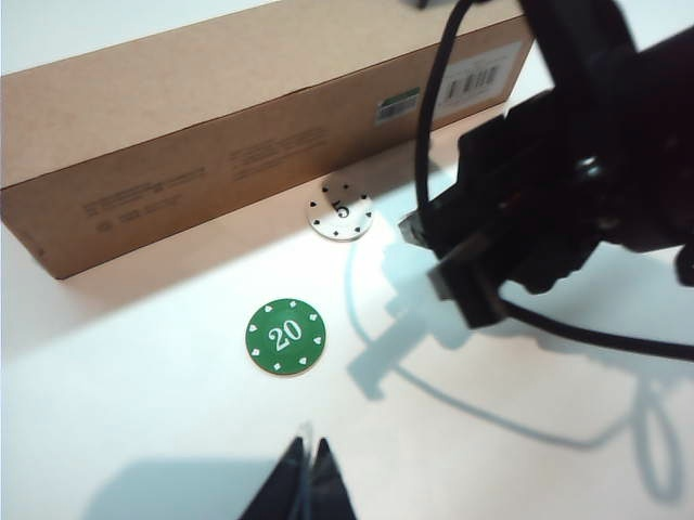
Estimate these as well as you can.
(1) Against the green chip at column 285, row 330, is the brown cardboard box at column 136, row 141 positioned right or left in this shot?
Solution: left
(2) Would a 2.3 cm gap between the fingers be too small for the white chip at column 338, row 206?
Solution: yes
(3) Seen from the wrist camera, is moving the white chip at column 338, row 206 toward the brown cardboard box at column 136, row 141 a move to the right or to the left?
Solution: left
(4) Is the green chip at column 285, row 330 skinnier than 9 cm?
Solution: yes
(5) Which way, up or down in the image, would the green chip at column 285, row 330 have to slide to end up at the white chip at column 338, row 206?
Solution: up
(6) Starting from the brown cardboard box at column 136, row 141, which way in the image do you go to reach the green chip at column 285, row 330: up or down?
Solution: down
